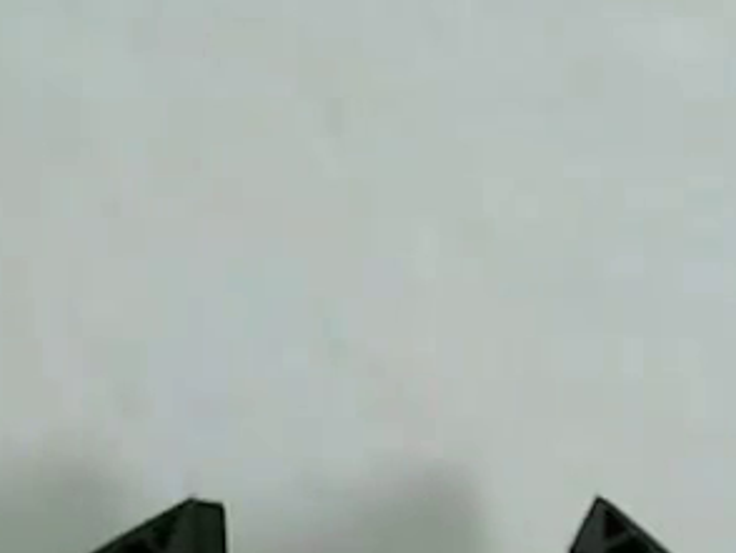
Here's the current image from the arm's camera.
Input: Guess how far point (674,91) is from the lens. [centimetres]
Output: Around 18.7 cm.
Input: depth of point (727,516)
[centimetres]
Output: Around 17.3 cm.
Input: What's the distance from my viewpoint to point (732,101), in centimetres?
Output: Around 18.8 cm.
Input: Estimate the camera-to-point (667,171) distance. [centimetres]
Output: Around 18.5 cm.
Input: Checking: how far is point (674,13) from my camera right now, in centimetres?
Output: Around 19.0 cm.
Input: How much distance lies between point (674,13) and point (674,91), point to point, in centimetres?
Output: Around 1.3 cm.
